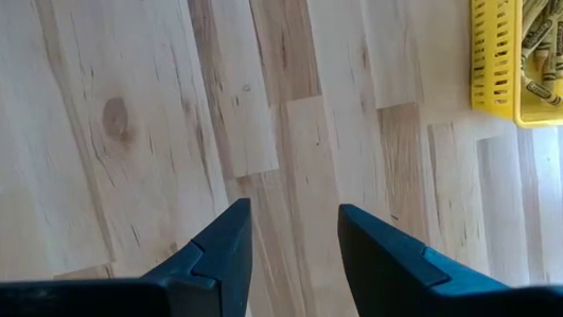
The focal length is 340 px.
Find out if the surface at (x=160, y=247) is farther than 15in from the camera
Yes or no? no
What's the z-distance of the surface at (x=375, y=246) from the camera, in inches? 3.1in
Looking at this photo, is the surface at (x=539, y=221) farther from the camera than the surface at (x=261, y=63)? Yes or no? yes
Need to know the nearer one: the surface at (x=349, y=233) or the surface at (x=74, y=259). the surface at (x=349, y=233)
